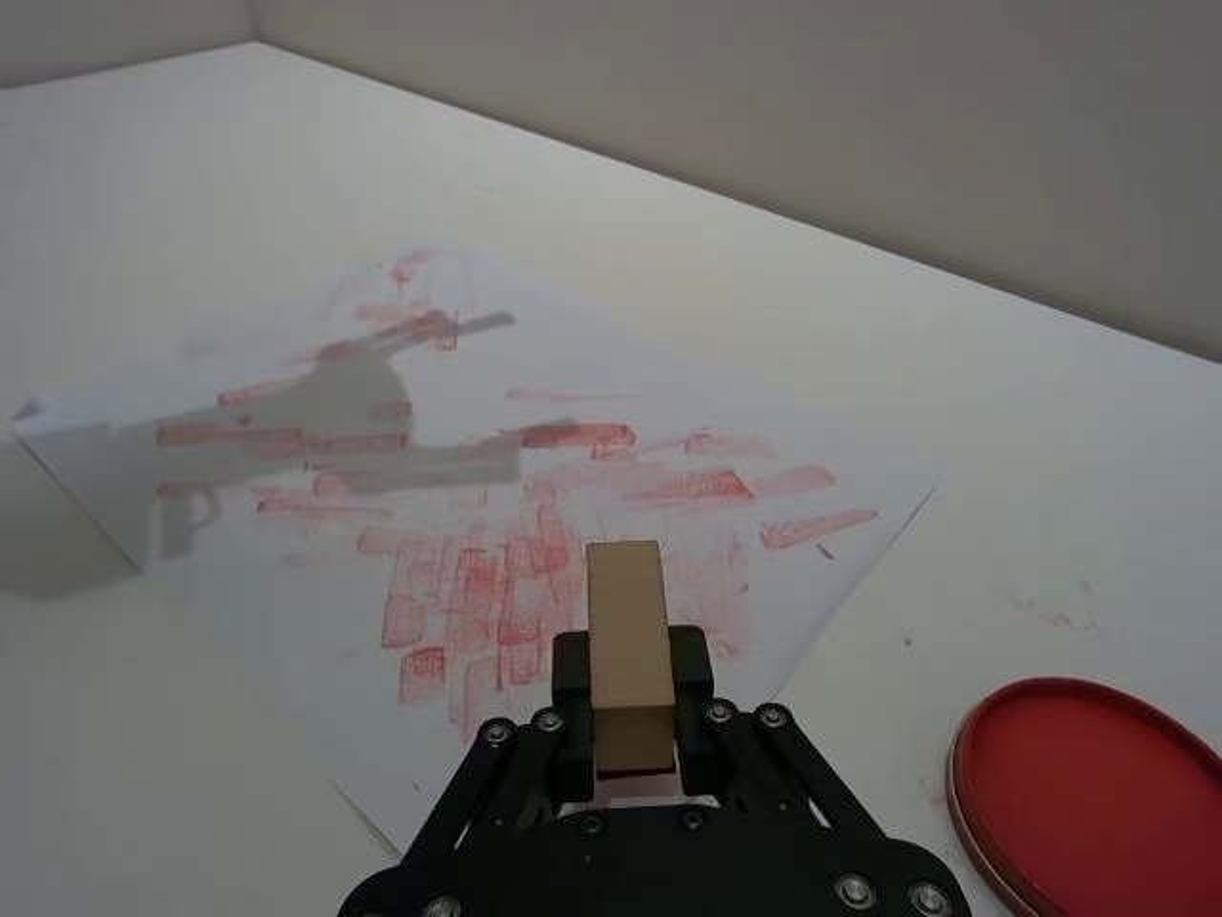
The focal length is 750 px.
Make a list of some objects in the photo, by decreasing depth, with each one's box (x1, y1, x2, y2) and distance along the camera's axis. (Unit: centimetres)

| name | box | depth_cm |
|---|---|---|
| white paper sheet | [15, 248, 932, 850] | 25.7 |
| red ink pad | [947, 678, 1222, 917] | 17.1 |

